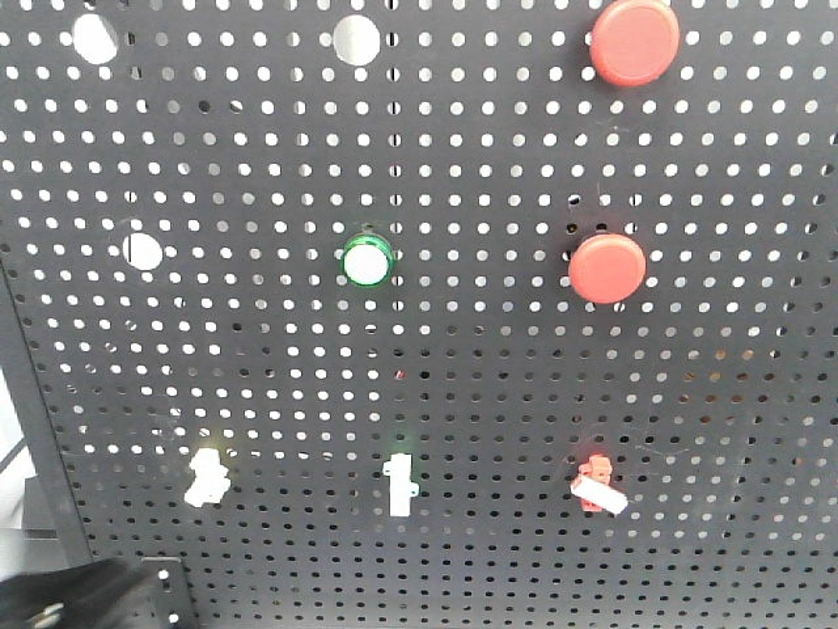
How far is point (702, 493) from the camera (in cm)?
42.9
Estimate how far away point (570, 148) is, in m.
0.329
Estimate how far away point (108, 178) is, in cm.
34.6
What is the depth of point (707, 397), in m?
0.396
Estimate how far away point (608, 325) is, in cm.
37.2
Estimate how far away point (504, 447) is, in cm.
41.3
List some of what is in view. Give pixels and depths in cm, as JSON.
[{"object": "green illuminated push button", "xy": [367, 260], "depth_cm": 34.6}, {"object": "black perforated pegboard panel", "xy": [337, 313], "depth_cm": 37.4}]
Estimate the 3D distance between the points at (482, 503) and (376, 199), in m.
0.220
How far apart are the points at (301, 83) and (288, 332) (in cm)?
14.1
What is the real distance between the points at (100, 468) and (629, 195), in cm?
37.9
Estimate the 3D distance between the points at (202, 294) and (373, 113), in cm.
14.4
